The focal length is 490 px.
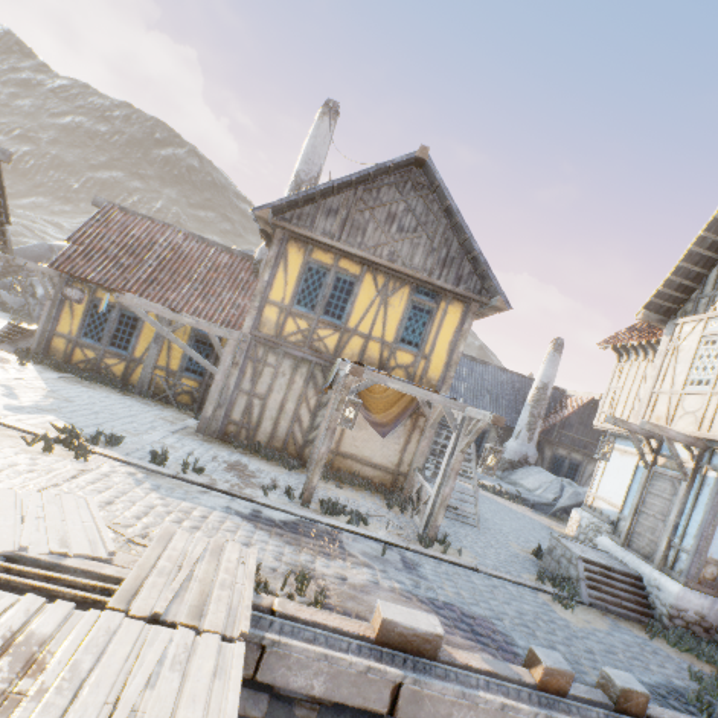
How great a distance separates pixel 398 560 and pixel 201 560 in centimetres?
401

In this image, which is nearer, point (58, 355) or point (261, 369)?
point (261, 369)

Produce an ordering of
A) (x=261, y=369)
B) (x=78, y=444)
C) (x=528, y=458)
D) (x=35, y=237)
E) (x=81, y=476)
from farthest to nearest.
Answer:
(x=35, y=237), (x=528, y=458), (x=261, y=369), (x=78, y=444), (x=81, y=476)

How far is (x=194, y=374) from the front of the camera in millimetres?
16201

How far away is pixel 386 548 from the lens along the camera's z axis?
27.2 feet

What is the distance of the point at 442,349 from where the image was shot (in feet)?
44.8

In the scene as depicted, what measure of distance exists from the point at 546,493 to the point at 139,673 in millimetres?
20583

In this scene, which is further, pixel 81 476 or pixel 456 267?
pixel 456 267

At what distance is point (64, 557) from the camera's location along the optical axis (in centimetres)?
472

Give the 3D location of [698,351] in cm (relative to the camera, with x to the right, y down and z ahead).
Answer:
(805, -16, 1129)

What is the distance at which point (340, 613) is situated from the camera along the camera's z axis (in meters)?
5.79

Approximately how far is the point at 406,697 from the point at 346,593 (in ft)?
5.83

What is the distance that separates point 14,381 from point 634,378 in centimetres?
1781

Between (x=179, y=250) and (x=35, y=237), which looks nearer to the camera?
(x=179, y=250)

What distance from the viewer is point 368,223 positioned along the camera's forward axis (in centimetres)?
1334

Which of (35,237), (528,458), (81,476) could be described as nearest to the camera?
(81,476)

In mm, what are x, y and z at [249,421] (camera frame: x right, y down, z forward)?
(-2962, 1727, 13260)

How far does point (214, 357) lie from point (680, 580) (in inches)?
541

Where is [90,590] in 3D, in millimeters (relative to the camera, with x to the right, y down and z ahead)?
(-2535, 2203, 4578)

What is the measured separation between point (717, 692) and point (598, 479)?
10535 millimetres

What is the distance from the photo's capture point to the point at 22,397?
10925 mm

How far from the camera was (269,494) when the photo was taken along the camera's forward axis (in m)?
9.72

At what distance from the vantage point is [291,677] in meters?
4.68
